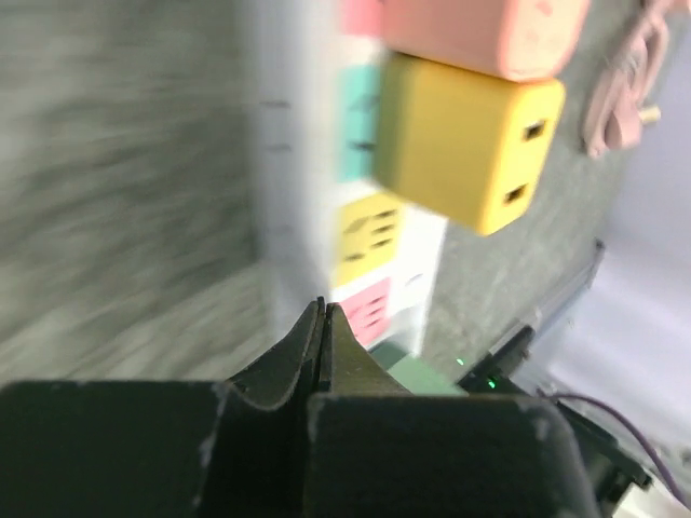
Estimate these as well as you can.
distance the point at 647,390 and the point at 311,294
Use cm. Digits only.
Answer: 69.2
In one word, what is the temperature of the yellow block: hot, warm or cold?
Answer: Unknown
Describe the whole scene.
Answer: A black gripper at the bottom reaches over a mottled grey surface, towards a white strip with coloured patches on it. A yellow block with two dark slots and a pink block sit beside each other by the strip. On the right are a pink bundle, a dark object with small green lights and a large whitish area, and parts of the picture are blurred.
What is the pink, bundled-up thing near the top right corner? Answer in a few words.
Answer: A bundled cable
